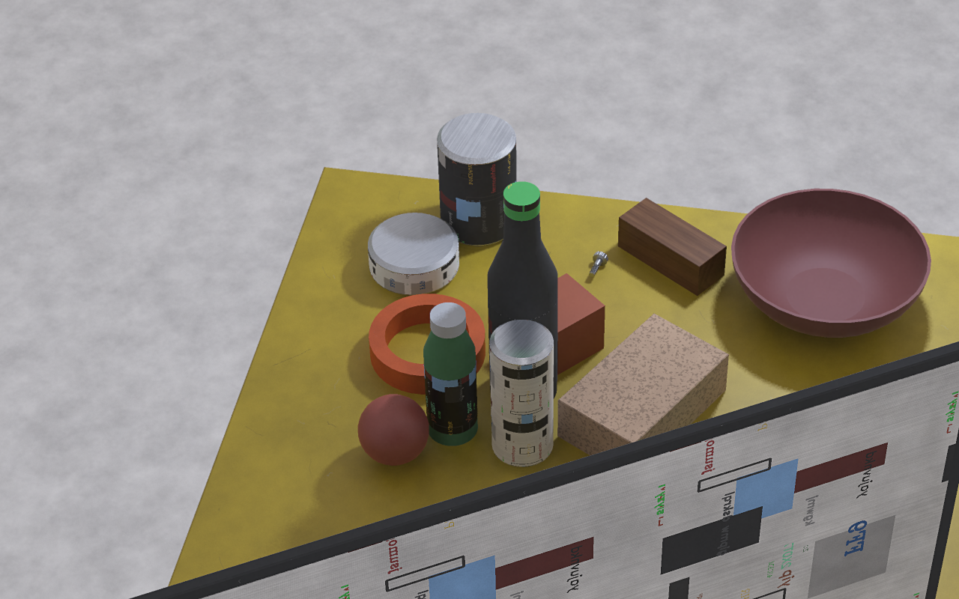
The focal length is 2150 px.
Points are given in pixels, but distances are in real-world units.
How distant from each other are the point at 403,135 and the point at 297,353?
1.61 m

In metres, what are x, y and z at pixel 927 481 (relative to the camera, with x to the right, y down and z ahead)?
(0.283, 0.115, 1.360)

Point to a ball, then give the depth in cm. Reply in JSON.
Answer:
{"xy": [393, 430], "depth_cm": 181.7}

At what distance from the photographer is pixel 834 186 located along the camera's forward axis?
342.9 centimetres

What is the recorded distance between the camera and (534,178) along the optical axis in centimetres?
345.7

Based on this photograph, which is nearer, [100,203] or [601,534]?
[601,534]

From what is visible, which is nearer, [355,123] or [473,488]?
[473,488]

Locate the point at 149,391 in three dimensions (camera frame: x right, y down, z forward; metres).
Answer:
(-0.481, 0.134, 3.135)

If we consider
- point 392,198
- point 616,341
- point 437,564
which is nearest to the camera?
point 437,564

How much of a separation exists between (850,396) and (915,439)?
3.07 inches

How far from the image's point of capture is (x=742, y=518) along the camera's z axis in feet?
4.30

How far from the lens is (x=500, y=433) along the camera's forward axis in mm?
1831

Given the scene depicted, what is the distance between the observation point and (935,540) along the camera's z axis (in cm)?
140.9

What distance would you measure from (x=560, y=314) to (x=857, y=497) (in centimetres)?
60.3

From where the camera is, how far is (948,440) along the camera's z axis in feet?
4.39

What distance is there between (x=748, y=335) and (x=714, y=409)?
0.10m

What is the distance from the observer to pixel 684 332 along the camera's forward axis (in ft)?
6.24

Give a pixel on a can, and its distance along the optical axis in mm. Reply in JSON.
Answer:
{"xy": [521, 392], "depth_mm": 1785}

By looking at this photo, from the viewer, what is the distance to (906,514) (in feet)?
4.51
